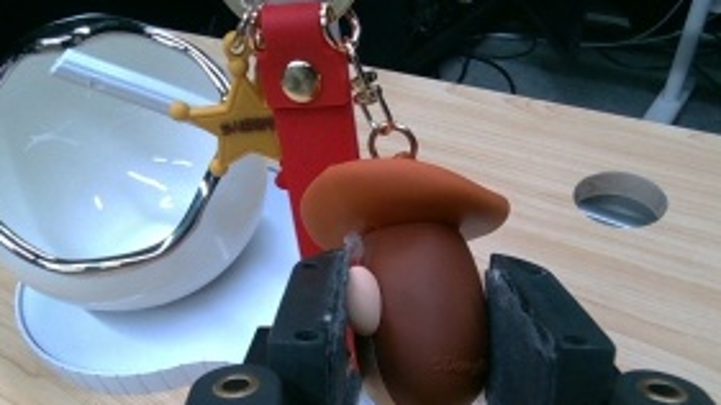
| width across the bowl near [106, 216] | 0.13 meters. |
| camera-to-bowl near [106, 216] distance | 0.29 meters. |
